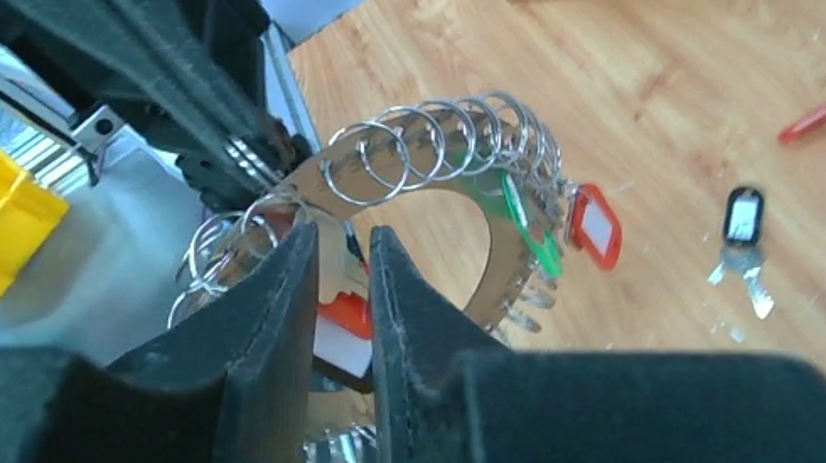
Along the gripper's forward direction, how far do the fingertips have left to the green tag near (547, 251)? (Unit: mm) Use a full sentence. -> The green tag near (547, 251) lies ahead of the gripper tips, along the gripper axis, by 28 millimeters.
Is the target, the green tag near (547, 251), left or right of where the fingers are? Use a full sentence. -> The side of the gripper that the green tag near (547, 251) is on is the right.
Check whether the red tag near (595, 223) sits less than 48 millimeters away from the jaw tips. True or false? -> false
